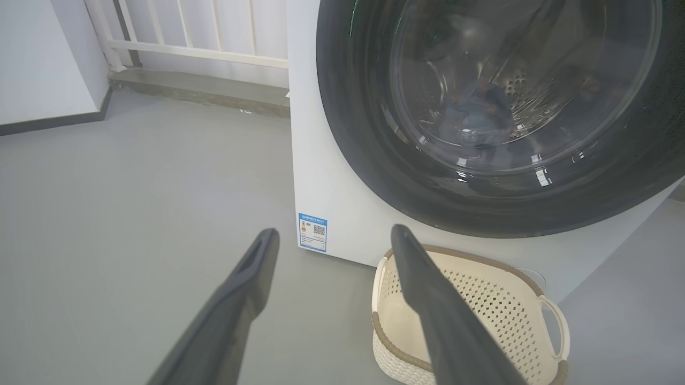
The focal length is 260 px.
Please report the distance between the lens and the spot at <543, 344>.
Seen from the camera, the spot at <543, 344> lies at a depth of 40.6 cm.

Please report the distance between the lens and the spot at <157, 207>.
Seen from the camera, the spot at <157, 207> lies at a depth of 69.0 cm.

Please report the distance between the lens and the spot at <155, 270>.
Seen from the camera, the spot at <155, 270> lies at a depth of 55.1 cm.

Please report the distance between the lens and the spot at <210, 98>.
Seen from the camera, the spot at <210, 98> lies at a depth of 105.8 cm.

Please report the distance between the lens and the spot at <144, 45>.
Seen from the camera, the spot at <144, 45> lies at a depth of 106.8 cm.

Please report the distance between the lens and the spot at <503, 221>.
Seen from the camera, the spot at <503, 221> lies at a depth of 42.0 cm.

